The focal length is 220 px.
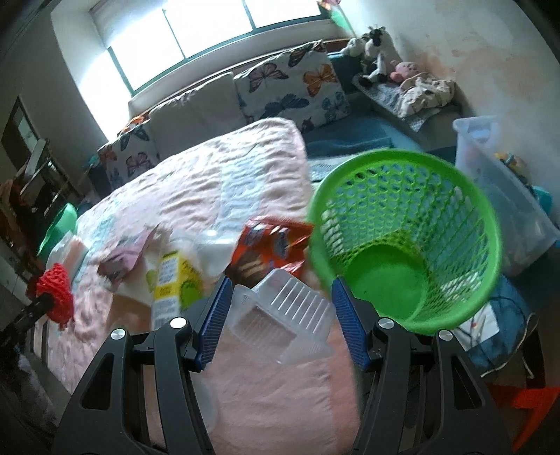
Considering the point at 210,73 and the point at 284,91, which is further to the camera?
the point at 210,73

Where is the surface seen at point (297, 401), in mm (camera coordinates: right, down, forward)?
(14, 159, 146)

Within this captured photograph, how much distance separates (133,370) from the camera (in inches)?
1.96

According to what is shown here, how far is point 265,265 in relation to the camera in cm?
23.1

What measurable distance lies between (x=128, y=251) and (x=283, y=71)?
1.129 meters

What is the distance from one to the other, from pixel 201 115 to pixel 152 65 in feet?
4.298

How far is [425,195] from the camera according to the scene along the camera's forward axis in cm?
31.3

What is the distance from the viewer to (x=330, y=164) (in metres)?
0.833

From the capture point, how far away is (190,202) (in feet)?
1.285

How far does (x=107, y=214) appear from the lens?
53.7cm

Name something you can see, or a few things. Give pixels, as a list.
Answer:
- green plastic mesh basket [403, 224]
- clear ribbed plastic food box [284, 315]

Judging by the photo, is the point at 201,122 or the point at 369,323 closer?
the point at 369,323

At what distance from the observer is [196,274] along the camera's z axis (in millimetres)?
249

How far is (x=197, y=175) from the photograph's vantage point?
1.478 feet

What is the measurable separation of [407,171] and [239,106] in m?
1.029

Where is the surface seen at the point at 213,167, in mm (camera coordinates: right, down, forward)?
(-151, -128, 448)

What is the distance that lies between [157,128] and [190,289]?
4.149 feet

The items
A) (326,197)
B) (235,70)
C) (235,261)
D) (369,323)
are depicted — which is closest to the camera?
(369,323)
